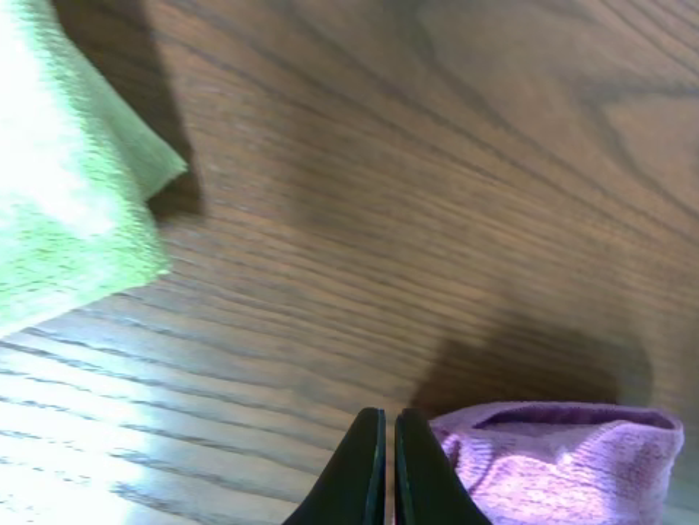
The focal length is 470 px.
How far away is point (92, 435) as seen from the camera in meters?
0.20

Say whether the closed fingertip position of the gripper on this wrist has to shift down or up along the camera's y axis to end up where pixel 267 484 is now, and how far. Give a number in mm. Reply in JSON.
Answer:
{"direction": "down", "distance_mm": 68}

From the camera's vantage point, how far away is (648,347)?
267 mm

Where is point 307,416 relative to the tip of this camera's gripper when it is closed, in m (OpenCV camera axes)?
(-0.025, 0.037, 0.125)

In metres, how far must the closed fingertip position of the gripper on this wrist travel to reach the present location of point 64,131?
0.12

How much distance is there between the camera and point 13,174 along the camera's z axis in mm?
136

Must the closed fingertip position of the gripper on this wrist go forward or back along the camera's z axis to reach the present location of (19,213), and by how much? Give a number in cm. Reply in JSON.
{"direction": "forward", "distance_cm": 4.4}

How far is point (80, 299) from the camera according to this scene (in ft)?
0.47

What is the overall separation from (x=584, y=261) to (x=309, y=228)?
0.497 ft

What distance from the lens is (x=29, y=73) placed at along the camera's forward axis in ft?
0.43

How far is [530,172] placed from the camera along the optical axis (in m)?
0.23

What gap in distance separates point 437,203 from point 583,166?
8.7 centimetres

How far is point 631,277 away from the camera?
0.847 ft

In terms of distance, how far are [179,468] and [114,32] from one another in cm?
17.7

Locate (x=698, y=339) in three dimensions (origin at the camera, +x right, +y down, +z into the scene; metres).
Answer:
(0.218, 0.048, 0.277)

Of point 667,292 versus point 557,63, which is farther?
point 667,292

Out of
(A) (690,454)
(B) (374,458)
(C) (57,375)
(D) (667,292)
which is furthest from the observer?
(A) (690,454)

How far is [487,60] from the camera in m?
0.22

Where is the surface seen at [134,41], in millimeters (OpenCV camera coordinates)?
(-81, -84, 186)

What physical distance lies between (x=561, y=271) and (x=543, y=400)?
0.07 m

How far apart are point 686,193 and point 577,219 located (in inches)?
3.16

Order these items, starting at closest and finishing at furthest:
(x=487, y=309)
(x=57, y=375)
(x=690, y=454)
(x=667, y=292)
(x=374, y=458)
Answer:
1. (x=374, y=458)
2. (x=57, y=375)
3. (x=487, y=309)
4. (x=667, y=292)
5. (x=690, y=454)

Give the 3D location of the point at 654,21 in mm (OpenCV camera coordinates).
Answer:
(166, -132, 243)

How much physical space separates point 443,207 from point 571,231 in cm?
7.7

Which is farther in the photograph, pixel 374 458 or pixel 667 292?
pixel 667 292

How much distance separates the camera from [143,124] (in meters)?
0.18

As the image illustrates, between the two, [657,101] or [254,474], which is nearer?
[254,474]
